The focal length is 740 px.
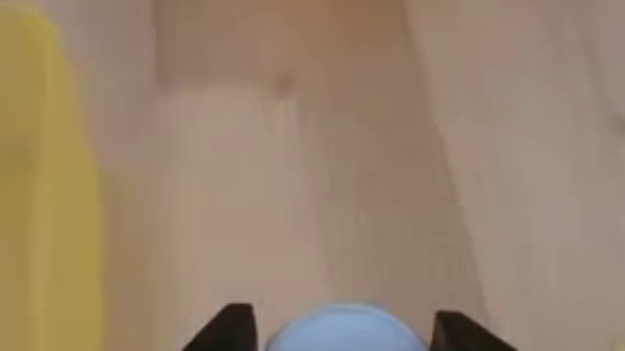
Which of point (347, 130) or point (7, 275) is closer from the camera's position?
point (7, 275)

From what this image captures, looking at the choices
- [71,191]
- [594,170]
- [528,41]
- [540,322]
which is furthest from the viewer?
[528,41]

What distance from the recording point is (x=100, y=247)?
0.24 meters

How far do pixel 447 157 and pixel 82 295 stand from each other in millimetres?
127

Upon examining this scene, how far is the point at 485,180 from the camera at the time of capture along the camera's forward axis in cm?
24.8

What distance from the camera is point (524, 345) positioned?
0.22 metres

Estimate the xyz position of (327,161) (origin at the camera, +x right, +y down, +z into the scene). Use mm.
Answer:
(5, -4, 251)

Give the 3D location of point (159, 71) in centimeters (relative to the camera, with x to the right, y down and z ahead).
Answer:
(-5.6, -3.8, 26.8)

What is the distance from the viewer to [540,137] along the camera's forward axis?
0.26 m

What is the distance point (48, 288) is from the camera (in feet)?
0.56

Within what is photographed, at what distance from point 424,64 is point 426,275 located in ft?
0.26

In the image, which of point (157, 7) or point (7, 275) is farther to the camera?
point (157, 7)

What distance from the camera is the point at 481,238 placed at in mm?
238

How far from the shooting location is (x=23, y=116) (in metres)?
0.23

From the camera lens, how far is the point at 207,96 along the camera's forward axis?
0.26m

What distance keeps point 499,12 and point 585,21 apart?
3.1 cm

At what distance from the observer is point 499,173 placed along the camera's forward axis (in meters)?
0.25

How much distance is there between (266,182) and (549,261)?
0.313 feet

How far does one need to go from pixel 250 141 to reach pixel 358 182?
1.59 inches

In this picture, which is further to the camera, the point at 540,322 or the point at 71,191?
the point at 540,322

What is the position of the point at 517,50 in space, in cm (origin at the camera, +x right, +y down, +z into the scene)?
(7.4, -4.5, 27.1)

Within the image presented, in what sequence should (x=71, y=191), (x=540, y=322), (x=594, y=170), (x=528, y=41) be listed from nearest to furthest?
(x=71, y=191)
(x=540, y=322)
(x=594, y=170)
(x=528, y=41)
